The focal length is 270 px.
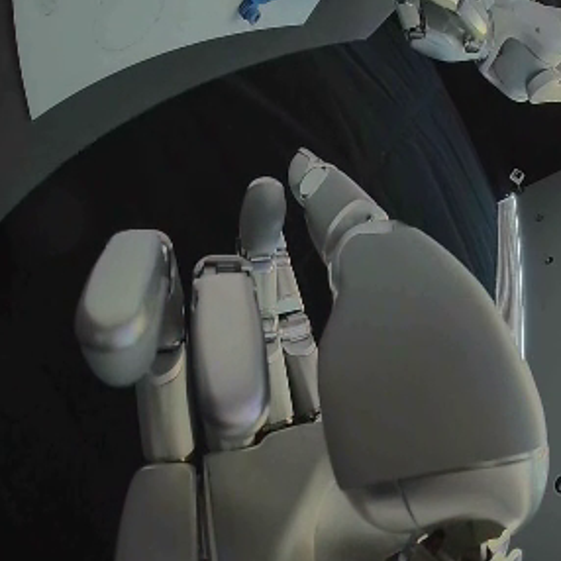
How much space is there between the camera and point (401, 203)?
1100 millimetres

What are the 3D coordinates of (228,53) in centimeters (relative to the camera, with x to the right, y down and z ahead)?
(-8.5, -25.3, 32.4)

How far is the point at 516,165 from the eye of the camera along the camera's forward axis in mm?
1882

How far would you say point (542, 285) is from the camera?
1236mm

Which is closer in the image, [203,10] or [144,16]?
[144,16]

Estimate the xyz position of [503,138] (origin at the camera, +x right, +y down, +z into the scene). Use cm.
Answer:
(219.0, -116.8, 186.8)

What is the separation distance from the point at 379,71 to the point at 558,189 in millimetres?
2088

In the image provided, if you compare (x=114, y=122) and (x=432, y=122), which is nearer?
(x=114, y=122)

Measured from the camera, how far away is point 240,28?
27.7cm

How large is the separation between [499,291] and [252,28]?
6.693ft

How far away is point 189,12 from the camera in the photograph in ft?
0.665

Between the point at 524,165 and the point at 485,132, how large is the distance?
20.92 inches

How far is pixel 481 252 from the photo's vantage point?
4.983 feet

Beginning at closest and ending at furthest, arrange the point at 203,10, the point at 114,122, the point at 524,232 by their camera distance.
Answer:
1. the point at 203,10
2. the point at 114,122
3. the point at 524,232

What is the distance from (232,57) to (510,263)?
2.225 meters

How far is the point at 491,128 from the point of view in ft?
6.227

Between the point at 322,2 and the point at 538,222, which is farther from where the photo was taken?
the point at 538,222

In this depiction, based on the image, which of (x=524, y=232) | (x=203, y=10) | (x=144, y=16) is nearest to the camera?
(x=144, y=16)

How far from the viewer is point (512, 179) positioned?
1.956 m

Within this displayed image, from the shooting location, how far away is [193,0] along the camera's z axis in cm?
19.2

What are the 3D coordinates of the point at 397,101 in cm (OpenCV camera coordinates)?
(66.6, -86.9, 132.8)

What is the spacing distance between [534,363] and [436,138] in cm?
137.4

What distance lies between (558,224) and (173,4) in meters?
2.654
